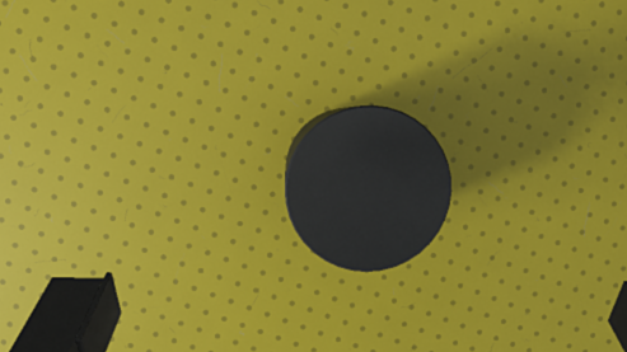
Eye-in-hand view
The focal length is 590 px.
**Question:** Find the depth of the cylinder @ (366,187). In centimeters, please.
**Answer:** 17.7 centimeters

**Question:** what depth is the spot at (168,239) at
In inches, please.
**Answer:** 9.6 inches

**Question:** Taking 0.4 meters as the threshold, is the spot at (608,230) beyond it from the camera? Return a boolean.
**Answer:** false

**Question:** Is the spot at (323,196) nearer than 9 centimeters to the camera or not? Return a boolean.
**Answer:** false

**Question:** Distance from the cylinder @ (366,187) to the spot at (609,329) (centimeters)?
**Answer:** 15.6 centimeters

